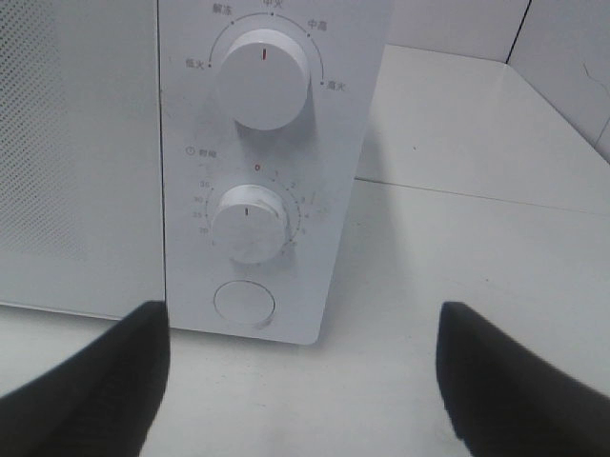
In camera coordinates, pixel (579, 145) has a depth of 672 millimetres.
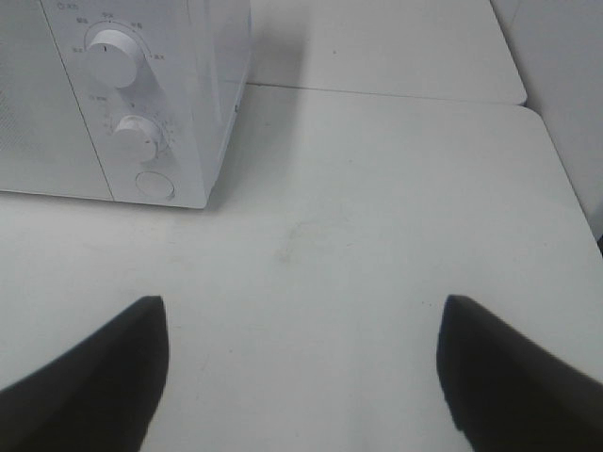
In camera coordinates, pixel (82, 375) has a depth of 79 millimetres.
